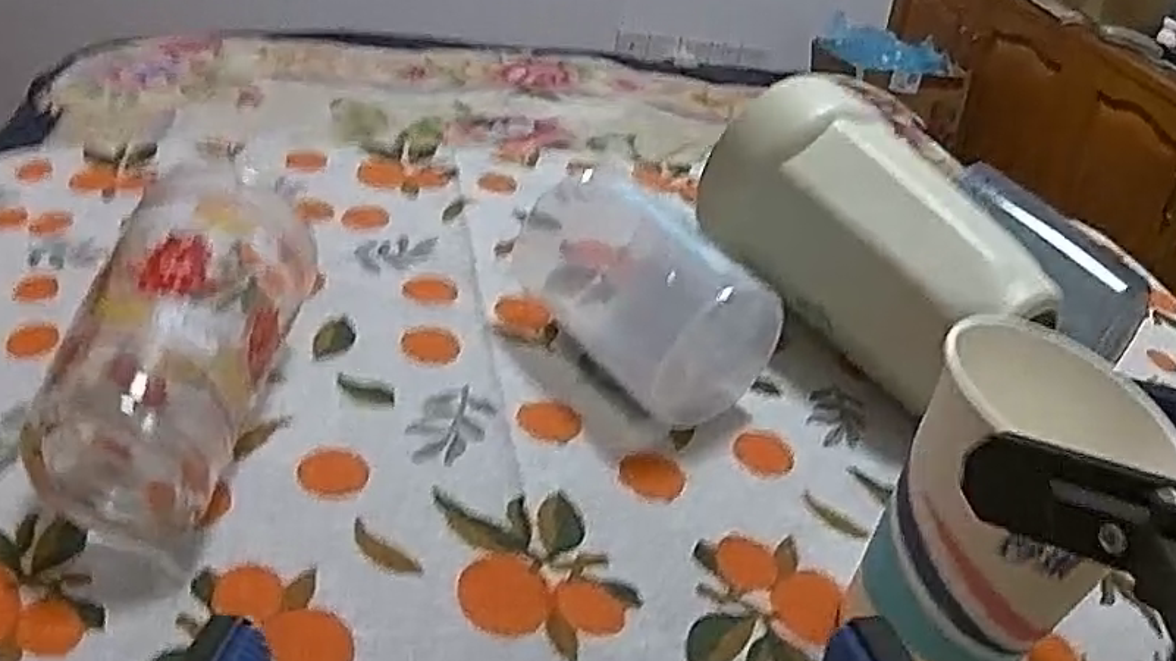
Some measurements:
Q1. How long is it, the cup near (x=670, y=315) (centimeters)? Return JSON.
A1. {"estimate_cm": 9.4}

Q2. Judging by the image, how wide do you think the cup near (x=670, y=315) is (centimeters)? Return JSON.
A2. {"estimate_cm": 5.3}

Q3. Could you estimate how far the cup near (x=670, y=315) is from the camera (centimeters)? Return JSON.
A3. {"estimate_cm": 27.2}

